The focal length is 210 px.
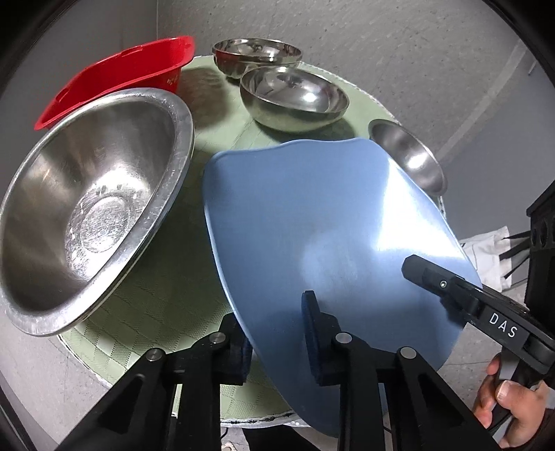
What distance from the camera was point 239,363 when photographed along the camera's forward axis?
6.9 cm

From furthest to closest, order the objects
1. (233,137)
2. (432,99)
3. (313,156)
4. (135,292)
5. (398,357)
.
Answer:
(432,99) → (233,137) → (313,156) → (135,292) → (398,357)

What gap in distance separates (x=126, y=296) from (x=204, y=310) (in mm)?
63

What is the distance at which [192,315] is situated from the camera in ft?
0.435

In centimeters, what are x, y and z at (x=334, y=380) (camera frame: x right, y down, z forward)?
(2.0, 5.2, 6.4)

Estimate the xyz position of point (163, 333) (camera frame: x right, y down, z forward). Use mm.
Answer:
(-82, 66, 123)

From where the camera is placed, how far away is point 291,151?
0.503 feet

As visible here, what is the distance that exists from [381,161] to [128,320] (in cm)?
25.2

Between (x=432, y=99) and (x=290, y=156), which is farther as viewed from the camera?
(x=432, y=99)

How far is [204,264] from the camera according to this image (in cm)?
14.9

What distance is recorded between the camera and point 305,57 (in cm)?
68.3

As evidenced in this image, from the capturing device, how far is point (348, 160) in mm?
172

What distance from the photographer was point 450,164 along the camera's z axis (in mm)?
954

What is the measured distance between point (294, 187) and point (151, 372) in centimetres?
14.4

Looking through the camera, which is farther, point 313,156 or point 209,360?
point 313,156

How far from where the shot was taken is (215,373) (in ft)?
0.206

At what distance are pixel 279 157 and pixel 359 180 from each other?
0.076 metres

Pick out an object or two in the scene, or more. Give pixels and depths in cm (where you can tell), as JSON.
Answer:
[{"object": "small steel bowl", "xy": [409, 156]}, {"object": "large steel bowl", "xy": [87, 212]}, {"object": "mid steel bowl", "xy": [295, 97], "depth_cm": 24.2}, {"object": "blue plate", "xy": [312, 222]}, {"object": "red basin", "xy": [118, 76]}]
